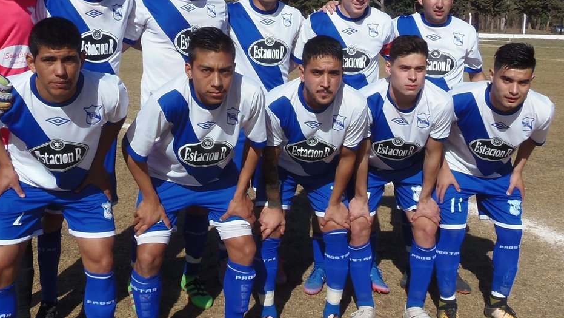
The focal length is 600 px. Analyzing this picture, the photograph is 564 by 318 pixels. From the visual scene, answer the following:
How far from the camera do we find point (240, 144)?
12.2 feet

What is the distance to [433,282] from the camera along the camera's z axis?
15.3 ft

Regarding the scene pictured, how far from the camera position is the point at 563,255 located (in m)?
4.94

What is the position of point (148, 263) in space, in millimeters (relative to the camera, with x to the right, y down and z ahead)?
(-729, 564, 3283)

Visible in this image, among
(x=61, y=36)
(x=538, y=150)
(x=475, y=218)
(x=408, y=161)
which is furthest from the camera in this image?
(x=538, y=150)

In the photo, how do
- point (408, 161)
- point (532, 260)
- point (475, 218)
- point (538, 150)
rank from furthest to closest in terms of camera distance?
1. point (538, 150)
2. point (475, 218)
3. point (532, 260)
4. point (408, 161)

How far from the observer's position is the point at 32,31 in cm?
298

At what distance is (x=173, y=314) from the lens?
158 inches

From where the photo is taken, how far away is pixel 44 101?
9.93 ft

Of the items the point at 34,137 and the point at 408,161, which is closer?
the point at 34,137

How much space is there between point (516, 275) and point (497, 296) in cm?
64

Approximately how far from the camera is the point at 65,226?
5.50 m

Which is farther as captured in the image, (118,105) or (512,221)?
(512,221)

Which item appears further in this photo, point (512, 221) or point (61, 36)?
point (512, 221)

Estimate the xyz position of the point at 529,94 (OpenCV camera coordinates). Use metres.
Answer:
(1.63, -0.42, 4.02)

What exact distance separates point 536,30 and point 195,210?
5728cm

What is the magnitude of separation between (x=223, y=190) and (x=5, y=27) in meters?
1.55

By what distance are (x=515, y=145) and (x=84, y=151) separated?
2.68 metres

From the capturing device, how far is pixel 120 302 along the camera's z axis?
13.6ft

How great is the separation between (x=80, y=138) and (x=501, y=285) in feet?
9.01

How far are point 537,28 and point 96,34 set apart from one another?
58.1m

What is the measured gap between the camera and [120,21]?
4.02 m

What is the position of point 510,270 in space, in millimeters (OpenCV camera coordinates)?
(1469, 714, 3958)
